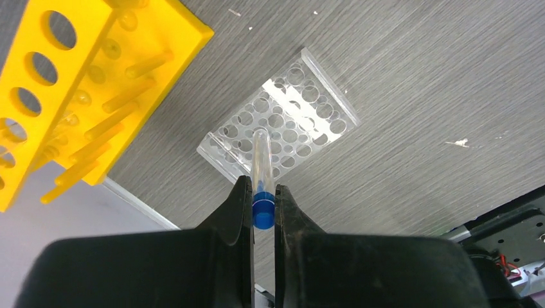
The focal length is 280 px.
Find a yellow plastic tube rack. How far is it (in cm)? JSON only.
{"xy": [141, 40], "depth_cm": 23.7}
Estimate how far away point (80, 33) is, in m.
0.163
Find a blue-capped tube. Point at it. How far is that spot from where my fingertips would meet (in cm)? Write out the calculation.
Where the fingertips would meet: pixel (266, 188), depth ~ 14.9 cm
Blue-capped tube: pixel (261, 165), depth ~ 15.9 cm
Forward = object depth - fingertip depth = 15.9 - 14.9 = 1.0 cm
Right of the fingertips ~ -0.3 cm
Down from the fingertips ~ -1.2 cm
Straight-line distance = sqrt(forward**2 + right**2 + down**2) = sqrt(1.0**2 + (-0.3)**2 + (-1.2)**2) = 1.6 cm
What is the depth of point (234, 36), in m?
0.242
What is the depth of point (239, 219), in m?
0.091
